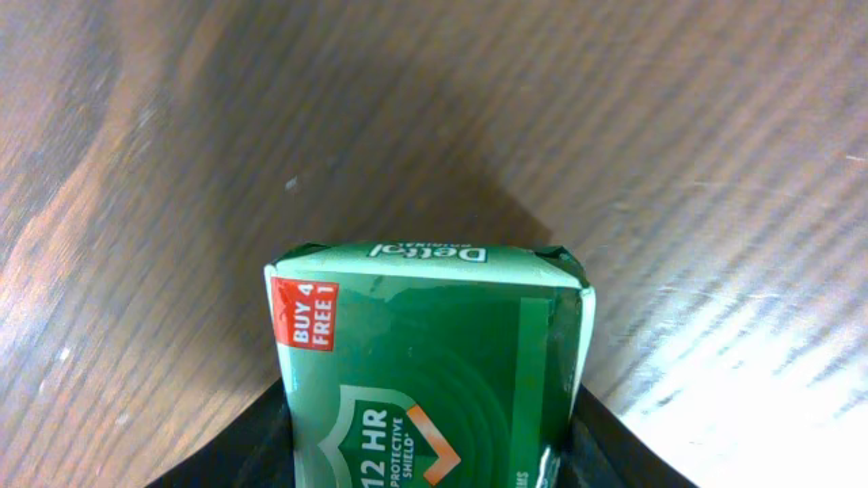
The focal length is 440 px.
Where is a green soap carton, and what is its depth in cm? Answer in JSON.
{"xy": [431, 332], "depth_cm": 6.4}
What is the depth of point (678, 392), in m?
0.093
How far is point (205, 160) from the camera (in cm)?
9.9
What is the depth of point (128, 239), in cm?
10.6
